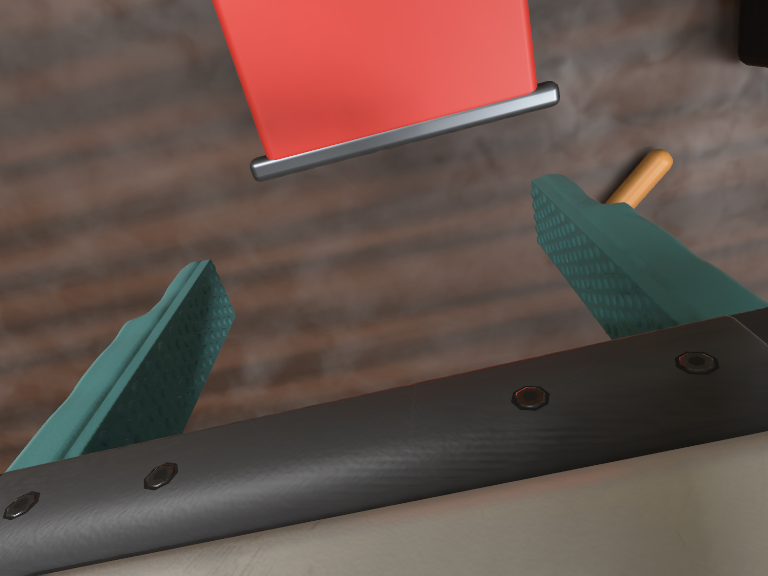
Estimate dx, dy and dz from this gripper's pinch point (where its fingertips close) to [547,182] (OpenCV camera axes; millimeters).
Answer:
(54, -20, -18)

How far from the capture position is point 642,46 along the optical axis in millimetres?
358

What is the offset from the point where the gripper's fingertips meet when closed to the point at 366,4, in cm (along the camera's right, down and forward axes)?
(-0.5, -11.5, 5.4)

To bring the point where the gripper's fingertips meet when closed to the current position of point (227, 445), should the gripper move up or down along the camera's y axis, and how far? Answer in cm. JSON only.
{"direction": "down", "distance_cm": 3.5}

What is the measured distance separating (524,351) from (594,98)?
8.32 inches

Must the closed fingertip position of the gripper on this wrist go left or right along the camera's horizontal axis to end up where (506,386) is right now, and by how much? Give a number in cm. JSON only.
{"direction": "right", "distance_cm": 1.9}

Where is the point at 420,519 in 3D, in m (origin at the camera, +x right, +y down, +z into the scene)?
(0.004, 0.024, 0.055)

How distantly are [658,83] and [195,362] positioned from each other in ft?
1.194

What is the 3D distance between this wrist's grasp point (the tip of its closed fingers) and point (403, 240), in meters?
0.233

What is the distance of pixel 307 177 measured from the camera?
0.392 metres

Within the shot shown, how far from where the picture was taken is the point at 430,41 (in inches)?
9.73

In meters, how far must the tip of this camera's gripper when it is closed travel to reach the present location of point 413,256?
0.239

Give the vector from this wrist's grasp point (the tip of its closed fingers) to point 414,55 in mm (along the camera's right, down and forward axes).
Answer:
(17, -96, 64)

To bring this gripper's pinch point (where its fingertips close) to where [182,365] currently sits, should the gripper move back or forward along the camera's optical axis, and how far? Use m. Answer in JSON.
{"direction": "back", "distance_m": 0.038}

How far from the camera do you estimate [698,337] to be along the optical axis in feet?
0.230

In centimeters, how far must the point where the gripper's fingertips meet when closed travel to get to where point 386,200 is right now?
22.3

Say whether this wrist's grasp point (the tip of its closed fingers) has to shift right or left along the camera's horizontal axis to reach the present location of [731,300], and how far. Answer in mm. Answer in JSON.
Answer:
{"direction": "right", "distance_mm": 63}

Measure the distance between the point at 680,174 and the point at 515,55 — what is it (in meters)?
0.219

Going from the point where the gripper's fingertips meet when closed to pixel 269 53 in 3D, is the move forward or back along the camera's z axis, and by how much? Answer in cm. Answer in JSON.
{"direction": "forward", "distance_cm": 6.3}

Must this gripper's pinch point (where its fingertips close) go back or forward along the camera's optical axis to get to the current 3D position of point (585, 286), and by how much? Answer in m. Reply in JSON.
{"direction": "back", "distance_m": 0.047}
